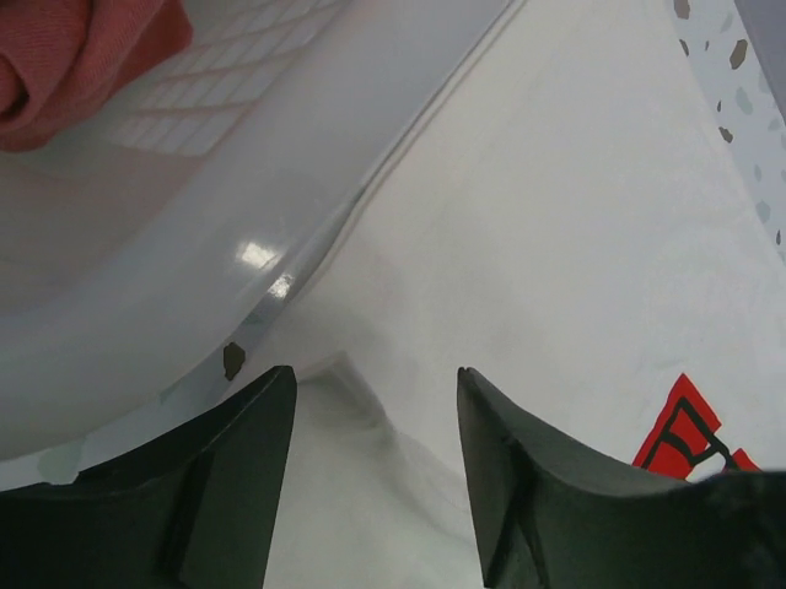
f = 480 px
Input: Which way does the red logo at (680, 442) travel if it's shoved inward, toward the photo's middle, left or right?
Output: left
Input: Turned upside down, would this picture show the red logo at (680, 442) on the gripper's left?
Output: yes
